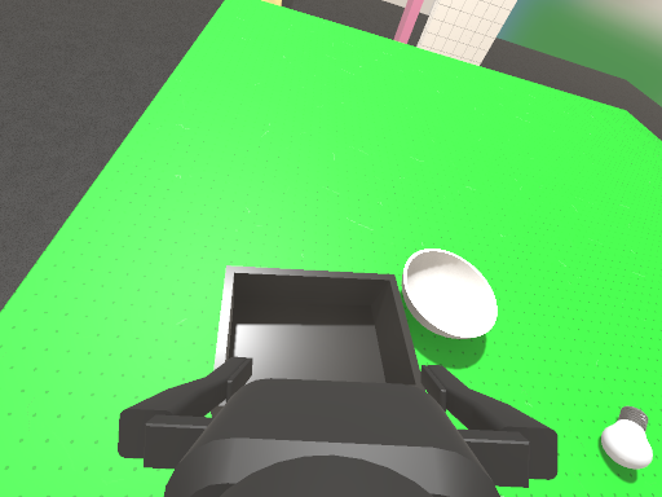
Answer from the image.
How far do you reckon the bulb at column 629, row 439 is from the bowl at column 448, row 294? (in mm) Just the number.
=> 162
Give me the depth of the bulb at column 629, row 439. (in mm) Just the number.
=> 232
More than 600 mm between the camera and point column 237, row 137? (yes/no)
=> no
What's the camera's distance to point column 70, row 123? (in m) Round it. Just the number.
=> 1.22
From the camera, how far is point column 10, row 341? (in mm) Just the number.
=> 195
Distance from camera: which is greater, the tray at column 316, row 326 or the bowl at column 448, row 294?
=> bowl
